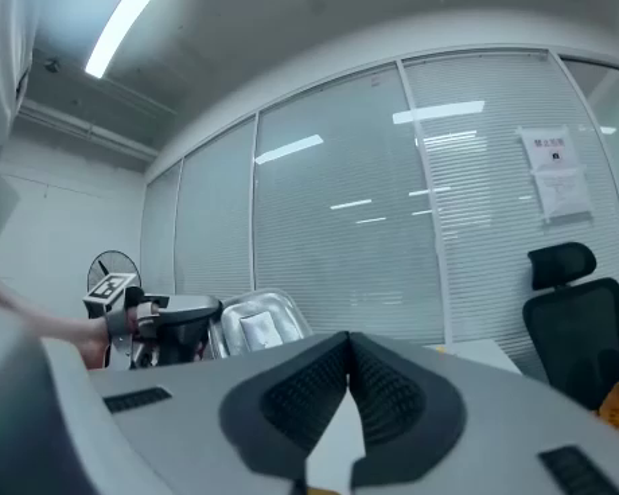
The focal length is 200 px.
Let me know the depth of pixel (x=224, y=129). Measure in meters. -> about 1.628 m
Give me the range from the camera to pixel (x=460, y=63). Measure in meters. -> about 0.714 m
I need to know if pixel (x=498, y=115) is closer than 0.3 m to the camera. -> no
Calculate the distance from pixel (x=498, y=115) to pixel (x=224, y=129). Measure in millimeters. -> about 2029 mm
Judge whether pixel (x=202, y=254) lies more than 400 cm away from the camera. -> no
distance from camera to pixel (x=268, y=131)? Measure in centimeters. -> about 136.3 cm
